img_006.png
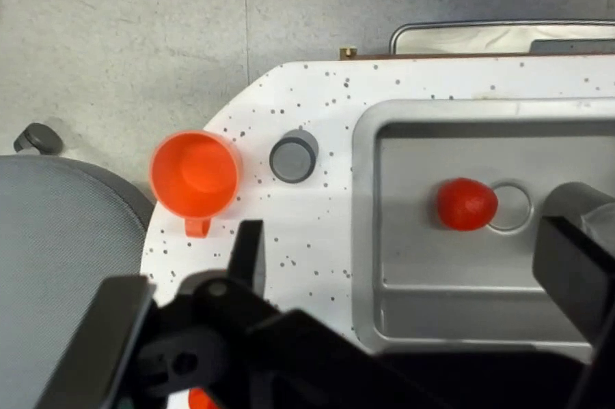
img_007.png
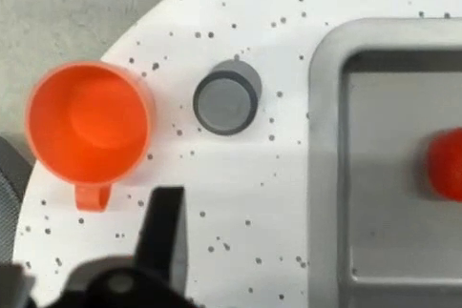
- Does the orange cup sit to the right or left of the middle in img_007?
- Left
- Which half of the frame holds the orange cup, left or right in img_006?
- Left
